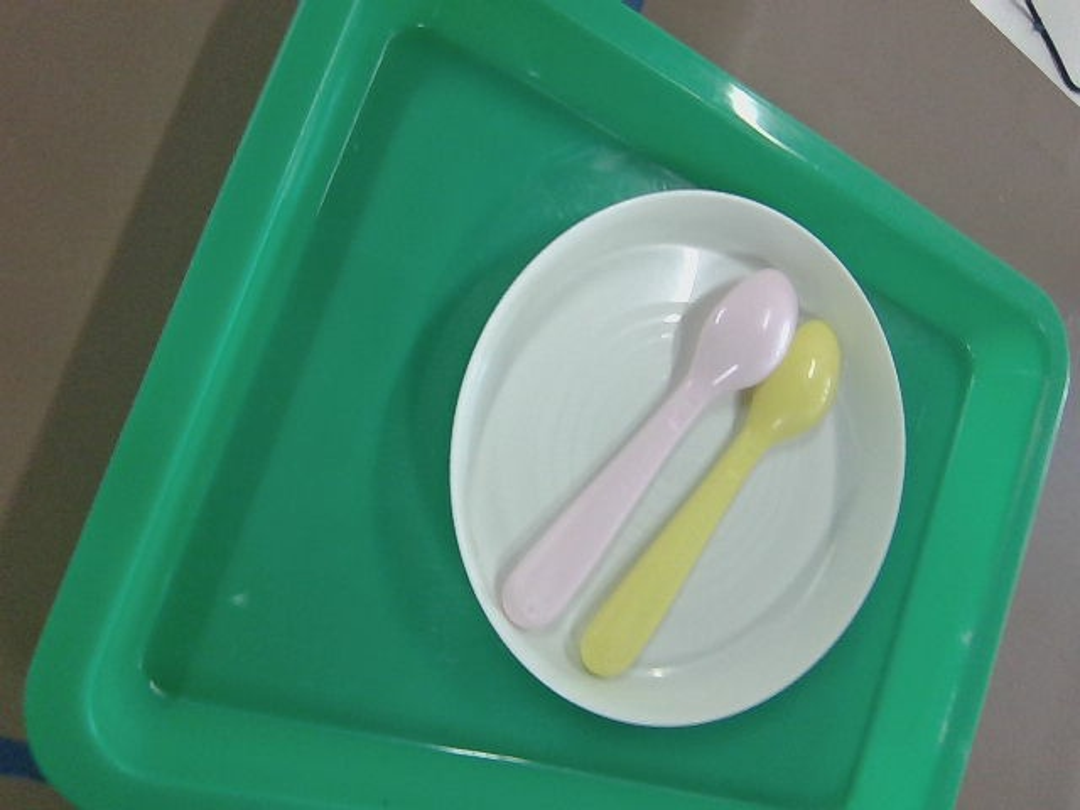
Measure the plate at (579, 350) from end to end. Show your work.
Actual size ≈ 18.5 cm
Edges: (677, 191), (677, 724)
Size in the image = 724 - 191 = 533 px
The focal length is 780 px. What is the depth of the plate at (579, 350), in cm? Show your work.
Distance = focal length × actual size / size in the image = 780 × 18.5 / 533 = 27.1 cm
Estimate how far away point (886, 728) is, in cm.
33.0
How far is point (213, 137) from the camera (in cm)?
22.5
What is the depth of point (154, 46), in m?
0.218
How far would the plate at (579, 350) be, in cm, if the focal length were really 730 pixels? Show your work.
Distance = focal length × actual size / size in the image = 730 × 18.5 / 533 = 25.3 cm
